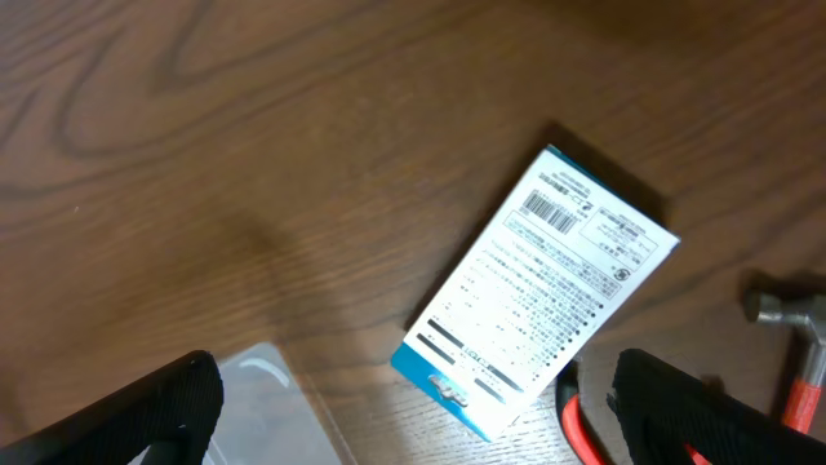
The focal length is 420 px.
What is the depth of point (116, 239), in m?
0.308
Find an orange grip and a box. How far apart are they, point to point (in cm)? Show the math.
Orange grip: at (804, 395), depth ~ 20.0 cm
Box: at (569, 249), depth ~ 20.6 cm
Gap in the image plane ~ 13.1 cm
Depth gap = 20.6 - 20.0 = 0.6 cm
Straight-line distance = sqrt(gap in the image plane**2 + depth gap**2) = sqrt(13.1**2 + 0.6**2) = 13.1 cm
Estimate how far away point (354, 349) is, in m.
0.273
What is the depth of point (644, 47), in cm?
20.0
